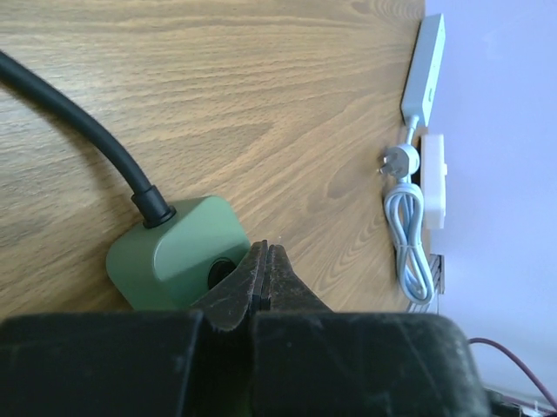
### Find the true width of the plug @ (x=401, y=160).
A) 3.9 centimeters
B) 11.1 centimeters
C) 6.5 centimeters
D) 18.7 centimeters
A) 3.9 centimeters

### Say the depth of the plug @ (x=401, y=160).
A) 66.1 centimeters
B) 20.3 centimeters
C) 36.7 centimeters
C) 36.7 centimeters

